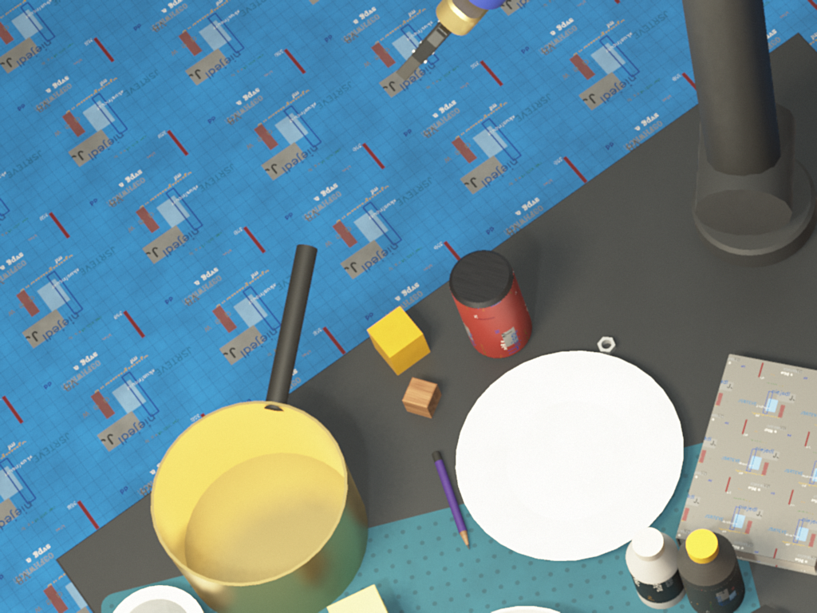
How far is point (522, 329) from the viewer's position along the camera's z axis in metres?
3.587

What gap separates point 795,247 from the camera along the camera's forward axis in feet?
11.781

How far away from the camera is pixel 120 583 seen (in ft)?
11.753

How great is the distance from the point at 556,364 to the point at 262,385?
0.873m

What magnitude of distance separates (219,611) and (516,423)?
35.6 cm

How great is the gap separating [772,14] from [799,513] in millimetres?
1194

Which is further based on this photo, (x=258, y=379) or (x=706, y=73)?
(x=258, y=379)

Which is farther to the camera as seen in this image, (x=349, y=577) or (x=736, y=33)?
(x=349, y=577)

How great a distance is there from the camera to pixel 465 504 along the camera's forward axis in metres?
3.527

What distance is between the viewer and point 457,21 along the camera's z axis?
329.0cm

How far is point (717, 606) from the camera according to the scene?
341.0 centimetres

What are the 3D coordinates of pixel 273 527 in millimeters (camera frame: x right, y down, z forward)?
(-138, 225, 3572)

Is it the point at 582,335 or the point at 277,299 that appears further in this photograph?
the point at 277,299

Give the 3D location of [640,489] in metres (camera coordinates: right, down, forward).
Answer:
(0.231, 0.183, 3.506)

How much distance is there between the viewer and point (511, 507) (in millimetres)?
3526

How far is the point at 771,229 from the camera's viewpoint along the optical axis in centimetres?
354.8

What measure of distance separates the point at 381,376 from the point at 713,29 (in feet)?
1.954

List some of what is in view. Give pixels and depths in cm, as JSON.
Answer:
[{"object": "bottle", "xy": [655, 568], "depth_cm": 338.1}, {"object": "pen", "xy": [451, 496], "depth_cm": 354.3}]
